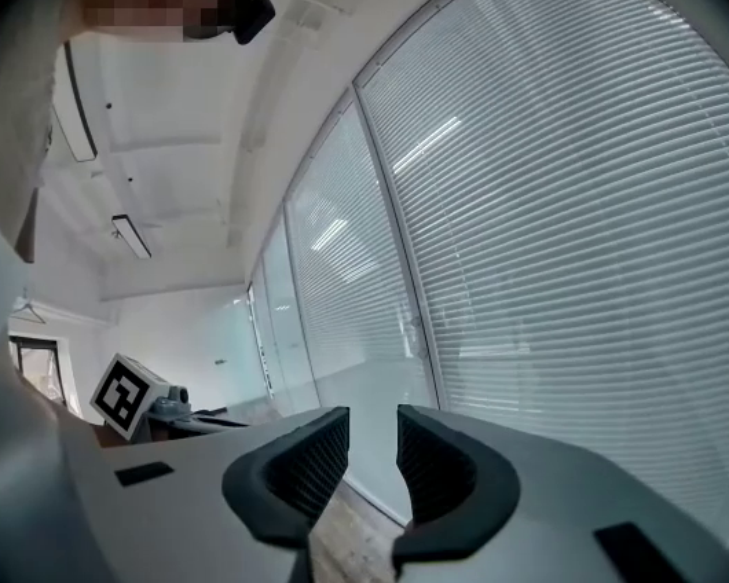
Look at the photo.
Camera distance of pixel x=268, y=338, in m? Leave out the unit.
Answer: 2.82
Check whether the distance from the camera to pixel x=235, y=398 exceeds 1.8 metres. Return a boolean.
Answer: true
Find the distance between pixel x=321, y=164 and the camera. Report lengths in m. Leave out the unit.
Answer: 1.18
Of pixel x=242, y=305 and pixel x=310, y=314, which is a longer way from the camera?
Answer: pixel x=242, y=305
Depth estimate for pixel x=307, y=260, please. Report lengths in m. Leave out the unit.
Answer: 1.42
Does pixel x=433, y=178 fall at a range of less than 0.37 metres from the camera? Return a boolean.
Answer: false
How far apart are pixel x=433, y=178 and pixel x=268, y=338 in real space, point to point, in m? Leave out the unit.
Answer: 2.92
